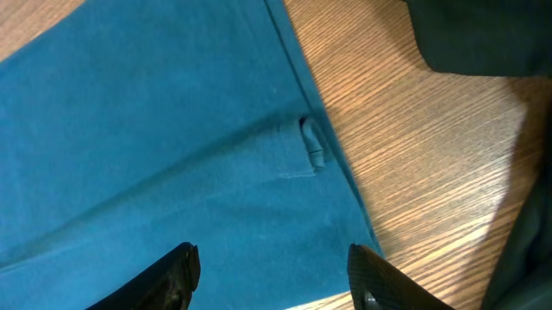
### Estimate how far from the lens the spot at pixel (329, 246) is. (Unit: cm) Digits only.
22.2

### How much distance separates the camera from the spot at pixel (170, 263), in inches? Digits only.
2.9

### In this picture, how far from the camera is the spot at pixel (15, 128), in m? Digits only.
0.289

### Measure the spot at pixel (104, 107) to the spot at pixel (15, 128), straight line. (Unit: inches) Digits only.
4.5

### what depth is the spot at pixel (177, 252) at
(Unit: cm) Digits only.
8.1

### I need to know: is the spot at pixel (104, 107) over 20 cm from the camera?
Yes

